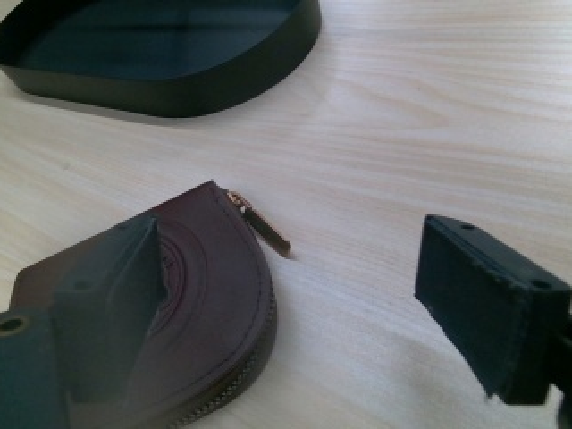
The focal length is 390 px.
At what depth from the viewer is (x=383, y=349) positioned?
14.0cm

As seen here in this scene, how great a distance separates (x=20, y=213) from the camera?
0.734 feet

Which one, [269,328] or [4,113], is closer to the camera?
[269,328]

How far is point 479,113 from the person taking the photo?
0.618ft

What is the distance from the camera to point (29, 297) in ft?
0.49

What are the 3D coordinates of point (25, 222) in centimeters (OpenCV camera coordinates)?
(-15.4, 0.5, 21.8)

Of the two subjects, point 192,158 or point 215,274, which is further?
point 192,158

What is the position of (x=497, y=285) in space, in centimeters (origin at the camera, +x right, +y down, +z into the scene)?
(3.8, 1.3, 7.3)

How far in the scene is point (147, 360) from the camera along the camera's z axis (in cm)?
12.8

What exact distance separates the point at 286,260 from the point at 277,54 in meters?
0.12

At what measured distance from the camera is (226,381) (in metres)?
0.12

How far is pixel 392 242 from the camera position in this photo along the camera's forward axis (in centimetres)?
16.2

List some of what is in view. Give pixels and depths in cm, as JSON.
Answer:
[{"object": "pouch", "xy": [183, 304], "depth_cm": 13.7}]

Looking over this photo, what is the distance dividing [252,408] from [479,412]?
7.3 centimetres

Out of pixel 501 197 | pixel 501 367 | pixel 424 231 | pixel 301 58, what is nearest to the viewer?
pixel 501 367

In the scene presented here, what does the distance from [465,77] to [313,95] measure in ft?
0.25

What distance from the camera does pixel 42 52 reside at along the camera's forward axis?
0.34 metres

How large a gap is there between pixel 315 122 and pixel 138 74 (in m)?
0.15
